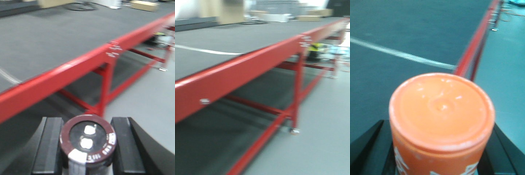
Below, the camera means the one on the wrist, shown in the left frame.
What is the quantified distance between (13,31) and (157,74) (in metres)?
1.589

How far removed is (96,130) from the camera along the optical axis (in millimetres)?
102

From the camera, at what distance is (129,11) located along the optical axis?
1.572 meters

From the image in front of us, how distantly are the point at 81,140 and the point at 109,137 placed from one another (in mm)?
15

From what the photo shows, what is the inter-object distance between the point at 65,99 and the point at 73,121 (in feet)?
5.294

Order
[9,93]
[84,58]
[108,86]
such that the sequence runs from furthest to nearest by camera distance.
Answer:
[108,86] → [84,58] → [9,93]

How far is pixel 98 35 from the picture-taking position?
44.00 inches

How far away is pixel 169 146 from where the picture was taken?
1347mm

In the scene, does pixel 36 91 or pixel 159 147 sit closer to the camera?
pixel 159 147

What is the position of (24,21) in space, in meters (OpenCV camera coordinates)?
(-0.456, -0.479, 1.302)

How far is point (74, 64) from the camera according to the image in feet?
2.741

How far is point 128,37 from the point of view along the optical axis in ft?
3.634

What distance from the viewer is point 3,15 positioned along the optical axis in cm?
134.2

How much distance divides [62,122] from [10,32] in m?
1.177

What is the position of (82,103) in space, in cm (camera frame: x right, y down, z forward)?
(-4.2, 13.2, 147.3)

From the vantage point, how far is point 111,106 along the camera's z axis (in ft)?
5.450

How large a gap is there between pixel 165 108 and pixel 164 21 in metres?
0.754

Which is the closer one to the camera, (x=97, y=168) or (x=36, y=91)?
(x=97, y=168)

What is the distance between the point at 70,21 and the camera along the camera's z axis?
132.9cm

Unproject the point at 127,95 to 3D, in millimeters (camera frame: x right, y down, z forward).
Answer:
(398, 73, 1792)

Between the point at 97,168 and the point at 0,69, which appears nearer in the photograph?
the point at 97,168

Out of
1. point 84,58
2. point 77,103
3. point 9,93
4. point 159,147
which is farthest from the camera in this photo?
point 77,103

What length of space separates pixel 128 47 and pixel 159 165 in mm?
1077
